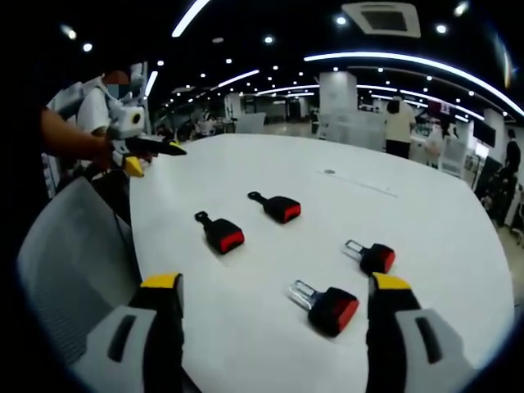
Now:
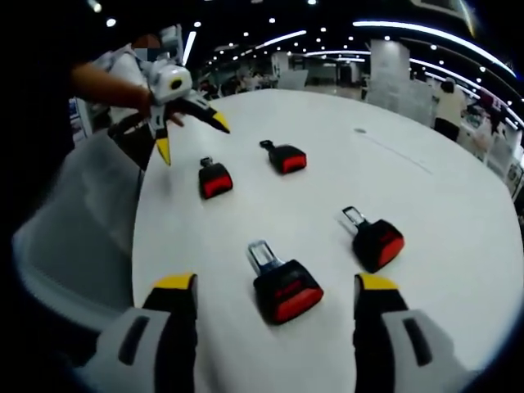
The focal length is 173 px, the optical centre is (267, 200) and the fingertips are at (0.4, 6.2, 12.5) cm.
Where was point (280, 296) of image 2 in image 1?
[336, 313]
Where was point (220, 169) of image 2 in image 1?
[229, 225]
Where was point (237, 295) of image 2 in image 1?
[293, 326]
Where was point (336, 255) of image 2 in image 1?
[352, 276]
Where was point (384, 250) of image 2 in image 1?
[385, 263]
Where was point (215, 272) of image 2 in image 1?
[265, 315]
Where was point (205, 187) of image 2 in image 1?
[219, 244]
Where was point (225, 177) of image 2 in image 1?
[237, 232]
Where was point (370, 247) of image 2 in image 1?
[375, 264]
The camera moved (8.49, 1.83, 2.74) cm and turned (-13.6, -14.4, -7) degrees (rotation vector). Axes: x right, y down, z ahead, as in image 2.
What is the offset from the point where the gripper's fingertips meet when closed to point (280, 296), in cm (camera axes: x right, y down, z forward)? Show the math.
Same point in image 1: (336, 313)
Lens distortion: too large to triangulate
Depth ≈ 11.7 cm
Right of the camera ≈ 0.9 cm
Down from the camera ≈ 7.3 cm
From the fingertips = (right, down, depth) - fingertips = (0.9, 7.3, 11.7) - (0.4, 6.2, 12.5) = (0.5, 1.1, -0.8) cm
If I closed now, would that point be between the fingertips? maybe
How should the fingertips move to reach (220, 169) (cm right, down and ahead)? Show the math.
Same point in image 1: (229, 225)
Lens distortion: small
Without the rotation = (229, 225) rotated by (13.6, 14.4, 7) degrees = (273, 181)
Shift in x = 273 - 220 = 53 px
Pixels from centre = 273 - 267 = 6 px
Depth = (focal length × move right - pixels from centre × move ahead) / shift = (173 × 8.49 - 6 × 2.74) / 53 = (1468.77 - 16.44) / 53 = 1452.33 / 53 = 27.4 cm
Right of the camera ≈ -7.8 cm
Down from the camera ≈ -5.1 cm
From the fingertips = (right, down, depth) - fingertips = (-7.8, -5.1, 27.4) - (0.4, 6.2, 12.5) = (-8.2, -11.3, 14.9) cm
If I closed now, would that point be between the fingertips? no
